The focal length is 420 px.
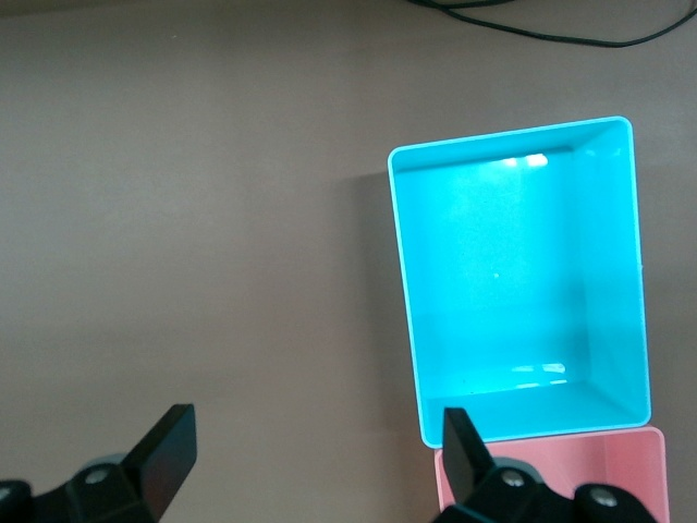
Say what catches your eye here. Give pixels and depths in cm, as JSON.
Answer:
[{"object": "pink-red bin", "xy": [643, 458], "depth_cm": 48.0}, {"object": "blue bin", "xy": [619, 272], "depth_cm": 42.5}]

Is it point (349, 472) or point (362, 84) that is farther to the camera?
point (349, 472)

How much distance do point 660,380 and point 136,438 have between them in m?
0.696

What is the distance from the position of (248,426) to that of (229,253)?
0.234 metres

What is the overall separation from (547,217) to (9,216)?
0.693 m

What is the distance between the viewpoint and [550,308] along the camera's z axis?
520 mm

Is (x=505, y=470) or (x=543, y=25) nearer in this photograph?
(x=505, y=470)

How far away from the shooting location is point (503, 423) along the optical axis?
44.2cm

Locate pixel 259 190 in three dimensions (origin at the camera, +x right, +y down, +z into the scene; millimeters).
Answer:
(-116, -93, 533)

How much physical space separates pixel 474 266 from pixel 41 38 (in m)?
0.614

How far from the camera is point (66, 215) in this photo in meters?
0.549

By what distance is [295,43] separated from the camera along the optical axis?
1.685 ft

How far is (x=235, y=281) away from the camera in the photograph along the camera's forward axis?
0.547m

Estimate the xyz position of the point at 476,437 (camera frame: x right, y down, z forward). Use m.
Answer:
(0.038, 0.052, 0.126)

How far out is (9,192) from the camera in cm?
55.0

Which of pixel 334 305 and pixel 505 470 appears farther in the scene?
pixel 334 305

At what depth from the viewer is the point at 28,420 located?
58.0cm

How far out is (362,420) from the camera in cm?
55.6
